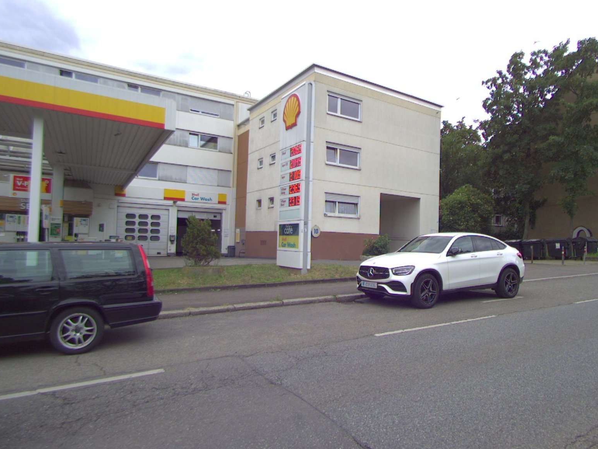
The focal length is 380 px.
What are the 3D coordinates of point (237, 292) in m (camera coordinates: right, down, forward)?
(-1.52, 1.60, 9.42)

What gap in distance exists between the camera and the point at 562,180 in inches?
1064

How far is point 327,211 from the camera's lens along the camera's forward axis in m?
20.9

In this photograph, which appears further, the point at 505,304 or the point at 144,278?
the point at 505,304

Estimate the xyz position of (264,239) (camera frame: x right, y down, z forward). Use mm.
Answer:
(-2184, 960, 24591)

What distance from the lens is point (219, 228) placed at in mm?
31277

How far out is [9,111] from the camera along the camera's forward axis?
11.6 m

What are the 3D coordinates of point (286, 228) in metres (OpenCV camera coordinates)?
(-0.43, 0.14, 12.82)

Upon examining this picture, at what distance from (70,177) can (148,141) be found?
13926 mm

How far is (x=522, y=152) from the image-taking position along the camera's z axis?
34170 mm

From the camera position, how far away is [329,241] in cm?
2086

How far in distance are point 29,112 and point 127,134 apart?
148 inches

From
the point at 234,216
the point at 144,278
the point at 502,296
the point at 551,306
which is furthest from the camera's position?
the point at 234,216

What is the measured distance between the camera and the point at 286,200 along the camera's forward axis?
12.7m

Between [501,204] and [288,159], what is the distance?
3801cm

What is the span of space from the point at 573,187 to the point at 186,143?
2865 centimetres

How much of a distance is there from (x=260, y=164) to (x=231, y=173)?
266 inches

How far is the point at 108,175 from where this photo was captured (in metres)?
24.1

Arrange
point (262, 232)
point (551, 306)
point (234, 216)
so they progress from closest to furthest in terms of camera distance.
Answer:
1. point (551, 306)
2. point (262, 232)
3. point (234, 216)

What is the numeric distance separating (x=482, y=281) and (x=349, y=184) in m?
13.2

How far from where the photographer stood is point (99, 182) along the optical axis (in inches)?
1070

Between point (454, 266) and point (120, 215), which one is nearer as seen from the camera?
point (454, 266)

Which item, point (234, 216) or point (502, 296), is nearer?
point (502, 296)
